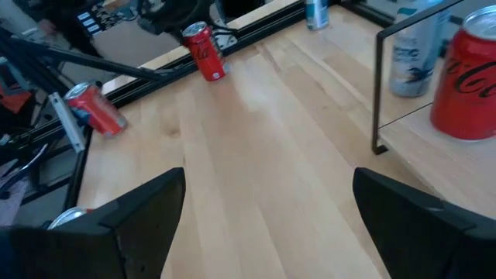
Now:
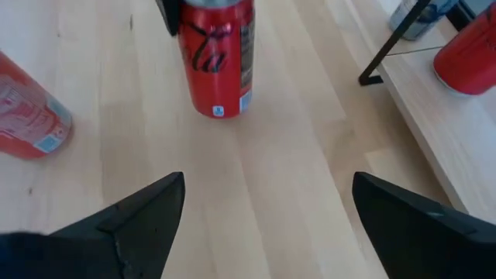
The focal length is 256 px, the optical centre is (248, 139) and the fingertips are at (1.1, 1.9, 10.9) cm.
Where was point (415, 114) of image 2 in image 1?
[418, 167]
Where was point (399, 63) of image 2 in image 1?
[395, 128]
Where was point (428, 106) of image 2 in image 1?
[434, 159]
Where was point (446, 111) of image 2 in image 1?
[458, 159]
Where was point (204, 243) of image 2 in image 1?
out of view
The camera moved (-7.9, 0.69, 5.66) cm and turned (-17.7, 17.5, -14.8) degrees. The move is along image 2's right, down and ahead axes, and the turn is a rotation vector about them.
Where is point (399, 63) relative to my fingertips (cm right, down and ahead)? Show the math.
Match in image 1: (395, 128)
Lens distortion: small
Corrected for the turn = (395, 128) rotated by (17.7, -17.5, 14.8) degrees = (316, 78)
Shift in x = 316 - 399 = -83 px
Pixels from centre = 316 - 248 = 68 px
Depth = (focal length * move right - pixels from centre * move ahead) / shift = (256 * (-7.9) - 68 * 5.66) / (-83) = (-2022.4 - 384.88) / (-83) = -2407.28 / (-83) = 29.0 cm
Right of the camera: about 17.4 cm
Down from the camera: about -8.8 cm
From the fingertips = (right, down, depth) - fingertips = (17.4, -8.8, 29.0) - (1.1, 1.9, 10.9) = (16.3, -10.7, 18.1) cm
Would closing now pinch that exact spot? no
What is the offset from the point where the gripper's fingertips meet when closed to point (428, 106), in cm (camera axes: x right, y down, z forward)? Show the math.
Match in image 1: (434, 159)
Lens distortion: small
Corrected for the turn = (434, 159) rotated by (17.7, -17.5, 14.8) degrees = (334, 114)
Shift in x = 334 - 428 = -94 px
Pixels from centre = 334 - 248 = 86 px
Depth = (focal length * move right - pixels from centre * move ahead) / shift = (256 * (-7.9) - 86 * 5.66) / (-94) = (-2022.4 - 486.76) / (-94) = -2509.16 / (-94) = 26.7 cm
Right of the camera: about 19.1 cm
Down from the camera: about -3.5 cm
From the fingertips = (right, down, depth) - fingertips = (19.1, -3.5, 26.7) - (1.1, 1.9, 10.9) = (18.0, -5.4, 15.8) cm
Would closing now pinch that exact spot? no
